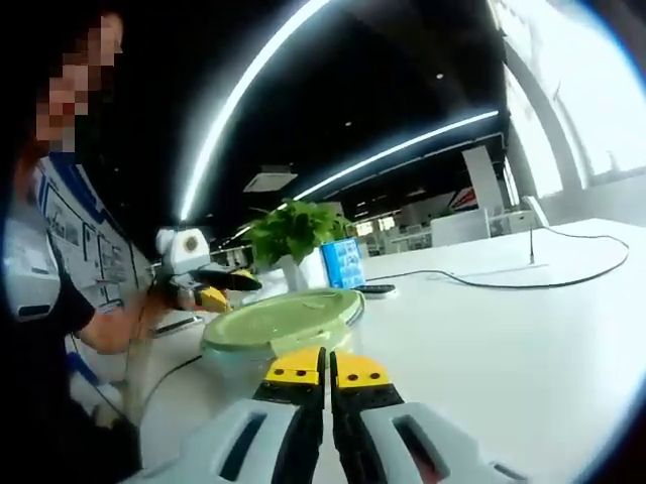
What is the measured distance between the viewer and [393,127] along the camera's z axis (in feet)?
10.279

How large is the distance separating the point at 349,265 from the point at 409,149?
4.236 meters

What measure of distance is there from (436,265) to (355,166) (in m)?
3.959

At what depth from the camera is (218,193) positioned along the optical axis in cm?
401.7

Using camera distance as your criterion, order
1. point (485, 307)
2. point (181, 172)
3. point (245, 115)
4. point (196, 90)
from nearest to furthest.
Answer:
point (485, 307), point (196, 90), point (245, 115), point (181, 172)

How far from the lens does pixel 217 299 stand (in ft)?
0.693

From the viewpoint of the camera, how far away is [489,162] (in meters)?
3.642

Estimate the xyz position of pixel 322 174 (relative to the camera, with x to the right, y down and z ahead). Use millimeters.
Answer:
(-238, -1577, 4429)

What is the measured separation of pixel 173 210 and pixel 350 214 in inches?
180.54

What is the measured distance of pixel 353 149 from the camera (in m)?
3.709

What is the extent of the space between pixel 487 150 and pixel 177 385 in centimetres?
566.3

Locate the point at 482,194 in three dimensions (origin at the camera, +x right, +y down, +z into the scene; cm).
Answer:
(331.1, -119.4, 379.4)

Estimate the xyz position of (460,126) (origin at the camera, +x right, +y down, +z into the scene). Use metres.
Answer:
(2.485, -2.375, 3.138)

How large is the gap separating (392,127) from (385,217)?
9.037 feet

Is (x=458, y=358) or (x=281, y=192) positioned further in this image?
(x=281, y=192)

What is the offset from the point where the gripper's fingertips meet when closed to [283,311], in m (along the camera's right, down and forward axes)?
(-0.063, 0.009, 0.080)

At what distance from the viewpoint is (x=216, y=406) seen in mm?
141

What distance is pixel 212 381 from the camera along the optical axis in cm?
18.9

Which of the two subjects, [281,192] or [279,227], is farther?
[281,192]

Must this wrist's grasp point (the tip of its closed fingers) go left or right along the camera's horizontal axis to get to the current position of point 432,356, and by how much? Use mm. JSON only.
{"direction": "right", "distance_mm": 87}

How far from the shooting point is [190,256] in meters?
0.275

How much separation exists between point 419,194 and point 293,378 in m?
5.733

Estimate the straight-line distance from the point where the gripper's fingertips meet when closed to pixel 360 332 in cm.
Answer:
17.2

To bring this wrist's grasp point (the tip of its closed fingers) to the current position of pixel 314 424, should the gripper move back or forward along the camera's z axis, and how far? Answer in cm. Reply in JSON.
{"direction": "back", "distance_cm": 7.5}

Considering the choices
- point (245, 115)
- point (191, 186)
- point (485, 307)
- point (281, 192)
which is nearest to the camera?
point (485, 307)

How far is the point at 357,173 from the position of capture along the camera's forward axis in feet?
15.337

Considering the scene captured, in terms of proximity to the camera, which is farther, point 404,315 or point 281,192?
point 281,192
